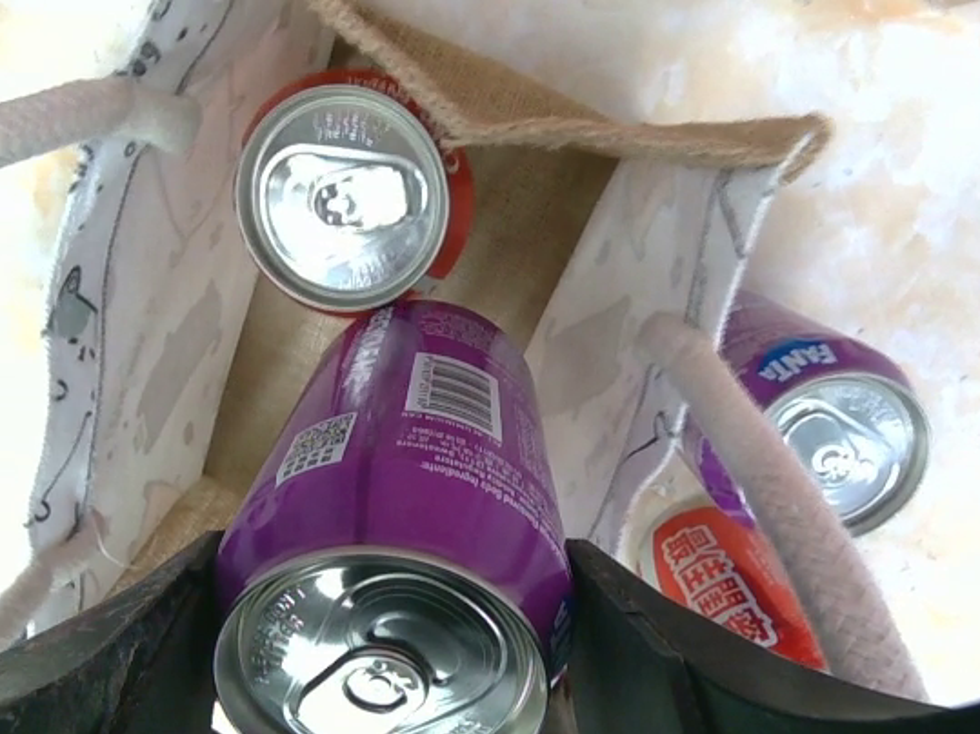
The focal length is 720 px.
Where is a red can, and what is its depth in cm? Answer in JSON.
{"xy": [346, 198], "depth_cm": 17.7}
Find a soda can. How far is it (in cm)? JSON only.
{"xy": [388, 525], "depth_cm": 10.4}
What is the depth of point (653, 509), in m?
0.336
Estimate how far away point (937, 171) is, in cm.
27.4
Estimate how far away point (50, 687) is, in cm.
7.0
